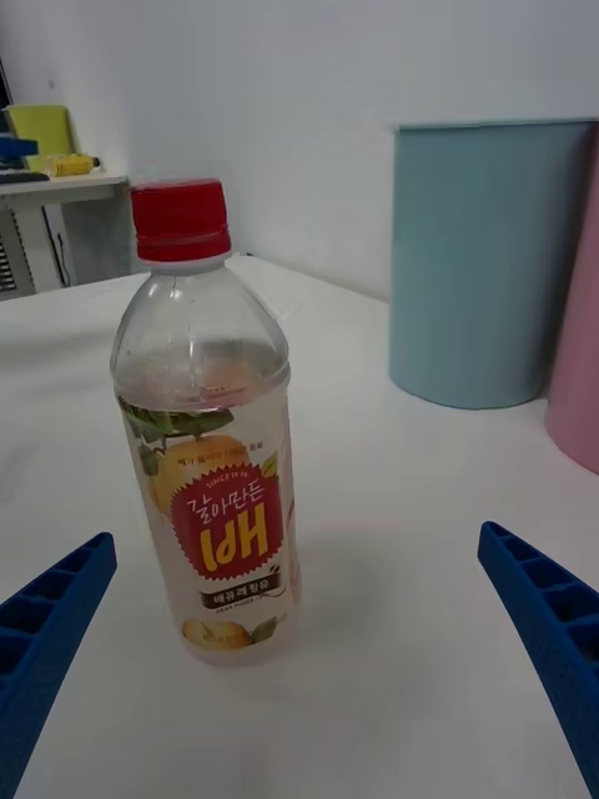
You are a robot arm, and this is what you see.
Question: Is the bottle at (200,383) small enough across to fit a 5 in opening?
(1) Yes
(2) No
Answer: (1) Yes

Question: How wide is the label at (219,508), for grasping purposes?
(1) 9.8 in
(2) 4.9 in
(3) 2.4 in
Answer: (3) 2.4 in

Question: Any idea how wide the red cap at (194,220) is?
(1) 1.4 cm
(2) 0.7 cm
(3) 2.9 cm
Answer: (3) 2.9 cm

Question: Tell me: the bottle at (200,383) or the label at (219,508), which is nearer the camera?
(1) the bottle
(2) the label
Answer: (1) the bottle

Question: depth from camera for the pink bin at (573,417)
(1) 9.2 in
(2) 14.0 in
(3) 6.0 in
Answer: (2) 14.0 in

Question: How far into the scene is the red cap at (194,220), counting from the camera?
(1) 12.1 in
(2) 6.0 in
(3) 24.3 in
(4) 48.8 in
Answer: (2) 6.0 in

